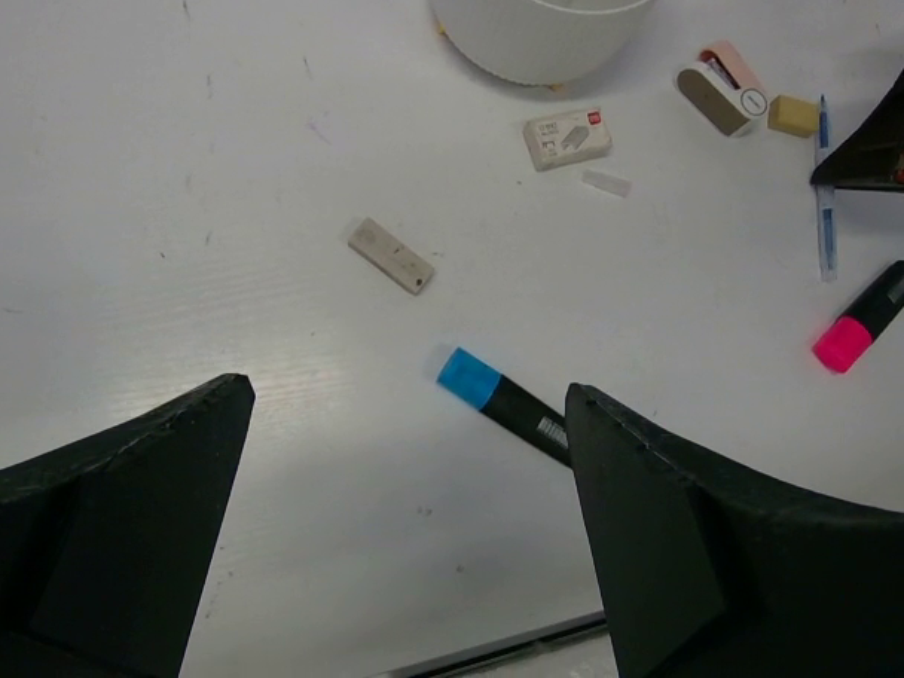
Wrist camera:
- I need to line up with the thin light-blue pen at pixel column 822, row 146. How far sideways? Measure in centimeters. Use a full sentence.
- The horizontal offset in the image from the tool tip to the thin light-blue pen at pixel column 822, row 146 is 30.3 cm right.
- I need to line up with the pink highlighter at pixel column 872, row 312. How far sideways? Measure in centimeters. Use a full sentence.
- The horizontal offset in the image from the tool tip to the pink highlighter at pixel column 872, row 312 is 31.6 cm right.
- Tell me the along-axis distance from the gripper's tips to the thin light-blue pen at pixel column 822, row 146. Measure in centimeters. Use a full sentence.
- To be level with the thin light-blue pen at pixel column 822, row 146, the gripper must still advance 30.4 cm.
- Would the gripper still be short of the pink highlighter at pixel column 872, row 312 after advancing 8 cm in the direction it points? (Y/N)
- Y
